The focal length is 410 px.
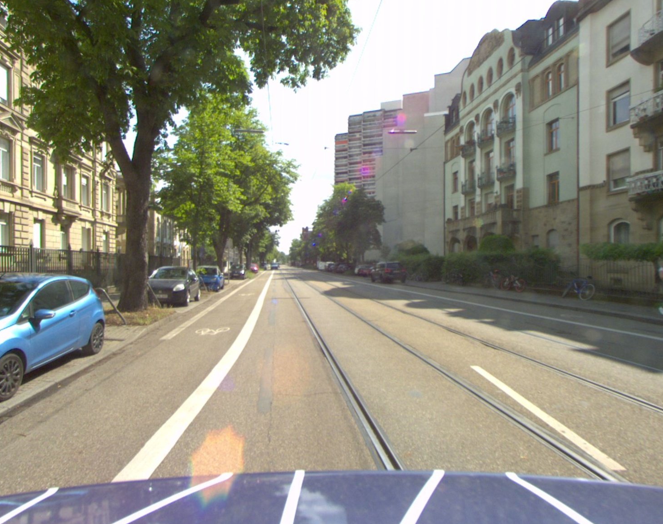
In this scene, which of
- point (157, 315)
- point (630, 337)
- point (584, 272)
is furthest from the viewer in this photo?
point (584, 272)

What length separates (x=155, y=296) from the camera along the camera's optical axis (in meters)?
14.0

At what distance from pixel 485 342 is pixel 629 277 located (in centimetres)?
1812

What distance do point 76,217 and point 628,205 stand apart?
32818 mm

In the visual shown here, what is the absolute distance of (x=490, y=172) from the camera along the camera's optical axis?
36051 millimetres

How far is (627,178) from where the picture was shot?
2333 cm

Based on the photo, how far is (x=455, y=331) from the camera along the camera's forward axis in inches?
398

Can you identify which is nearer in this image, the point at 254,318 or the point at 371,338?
the point at 371,338

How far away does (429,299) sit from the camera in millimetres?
18435

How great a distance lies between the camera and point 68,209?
2557 centimetres

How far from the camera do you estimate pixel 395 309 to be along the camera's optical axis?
1444 cm

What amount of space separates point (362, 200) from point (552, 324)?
1857 inches

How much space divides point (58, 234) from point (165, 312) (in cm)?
1796

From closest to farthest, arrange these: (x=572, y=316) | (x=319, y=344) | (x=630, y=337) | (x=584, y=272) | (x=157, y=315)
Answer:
(x=319, y=344) → (x=630, y=337) → (x=157, y=315) → (x=572, y=316) → (x=584, y=272)

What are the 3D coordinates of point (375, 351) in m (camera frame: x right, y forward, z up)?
(0.78, 7.71, -1.65)

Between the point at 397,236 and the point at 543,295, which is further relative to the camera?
the point at 397,236

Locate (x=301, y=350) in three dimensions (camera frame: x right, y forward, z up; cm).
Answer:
(-60, 771, -167)

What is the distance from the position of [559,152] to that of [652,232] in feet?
29.2

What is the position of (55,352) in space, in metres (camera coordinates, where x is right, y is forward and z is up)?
(-4.04, 5.69, -1.32)

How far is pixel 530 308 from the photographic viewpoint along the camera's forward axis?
1554 centimetres

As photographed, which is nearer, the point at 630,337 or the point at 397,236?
the point at 630,337

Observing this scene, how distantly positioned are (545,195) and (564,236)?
11.2 ft

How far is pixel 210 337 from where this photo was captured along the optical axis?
30.8 feet
